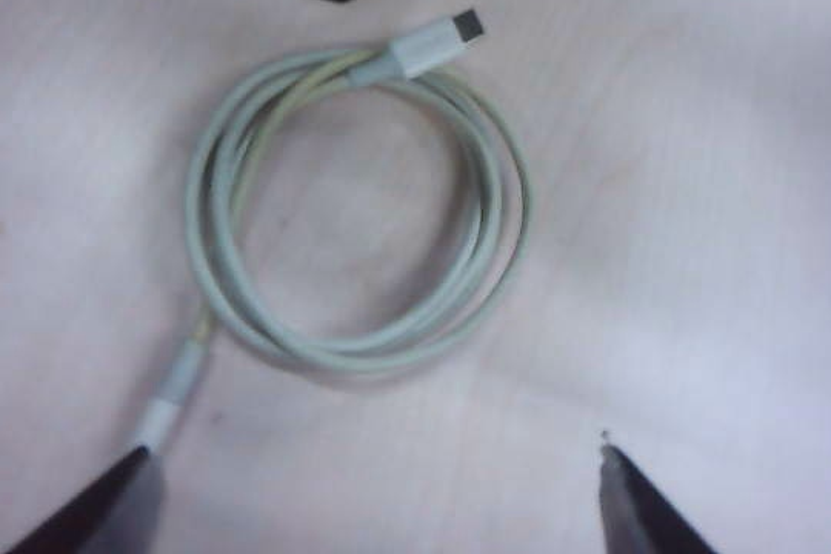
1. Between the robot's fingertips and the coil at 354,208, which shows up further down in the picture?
The robot's fingertips are further down in the picture.
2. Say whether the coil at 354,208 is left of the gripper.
Yes
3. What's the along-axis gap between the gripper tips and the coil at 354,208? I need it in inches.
3.2 in in the pointing direction.
